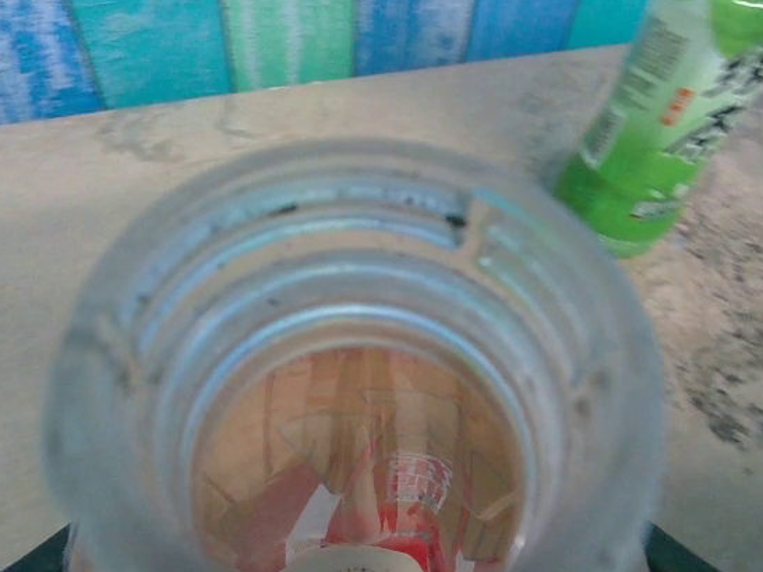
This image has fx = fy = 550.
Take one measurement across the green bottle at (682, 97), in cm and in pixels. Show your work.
Physical size ≈ 5.4 cm
Endpoints: (623, 69), (734, 122)
Size in the image = √((734 - 623)² + (122 - 69)²) = 123 px
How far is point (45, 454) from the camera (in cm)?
23.2
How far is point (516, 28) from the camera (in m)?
0.445
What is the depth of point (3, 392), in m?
0.248
